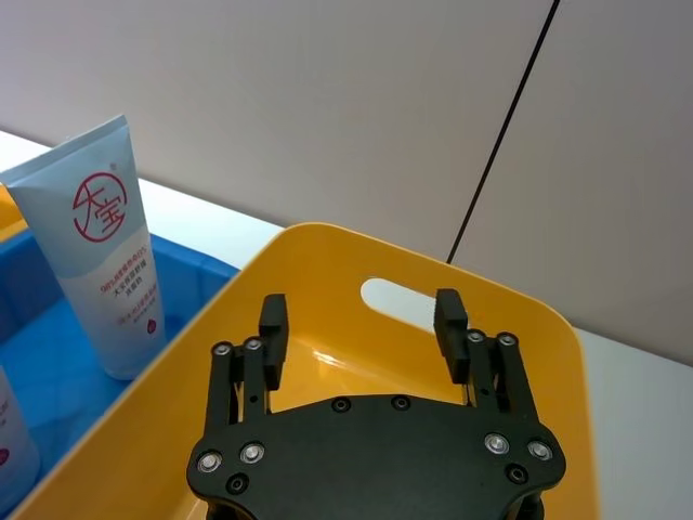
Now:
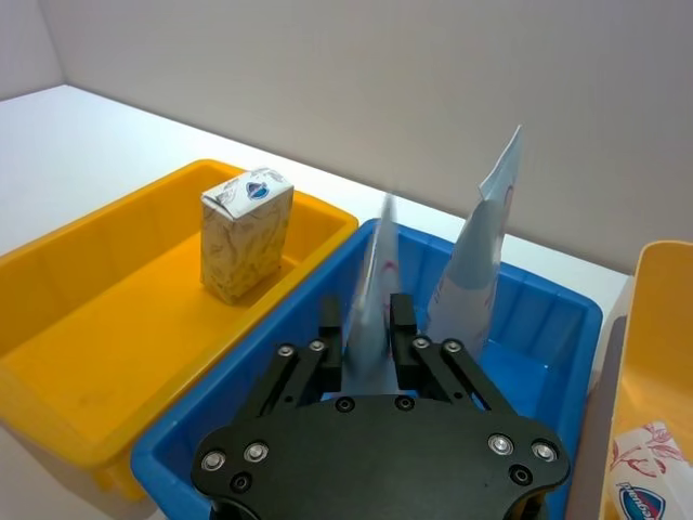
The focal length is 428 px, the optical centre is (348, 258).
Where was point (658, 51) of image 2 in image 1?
[323, 43]
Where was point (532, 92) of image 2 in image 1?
[239, 76]
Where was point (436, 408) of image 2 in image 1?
on the gripper
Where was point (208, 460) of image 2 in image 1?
on the gripper
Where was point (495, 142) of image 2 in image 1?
[222, 125]
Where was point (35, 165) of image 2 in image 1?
out of view
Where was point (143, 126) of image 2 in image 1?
out of view
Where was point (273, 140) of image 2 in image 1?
[21, 116]
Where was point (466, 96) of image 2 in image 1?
[186, 78]
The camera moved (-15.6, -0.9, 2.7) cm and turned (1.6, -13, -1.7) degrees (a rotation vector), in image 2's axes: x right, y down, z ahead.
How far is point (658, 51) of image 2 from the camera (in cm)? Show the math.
In image 1: (323, 43)
Lens distortion: small
With the camera's turn undone = (323, 43) rotated by (-1.6, 13, 1.7) degrees = (427, 56)
Disparity in x = 427 − 658 = -231 px
Pixels from centre = 427 − 348 = 79 px
Depth = (focal length × move right − pixels from centre × move ahead) / disparity = (428 × (-15.6) − 79 × 2.7) / (-231) = (-6676.8 − 213.3) / (-231) = -6890.1 / (-231) = 29.8 cm
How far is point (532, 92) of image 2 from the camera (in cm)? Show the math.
In image 1: (239, 76)
Lens distortion: small
With the camera's turn undone = (239, 76) rotated by (-1.6, 13, 1.7) degrees = (344, 93)
Disparity in x = 344 − 532 = -188 px
Pixels from centre = 344 − 348 = -4 px
Depth = (focal length × move right − pixels from centre × move ahead) / disparity = (428 × (-15.6) − (-4) × 2.7) / (-188) = (-6676.8 − (-10.8)) / (-188) = -6666 / (-188) = 35.5 cm
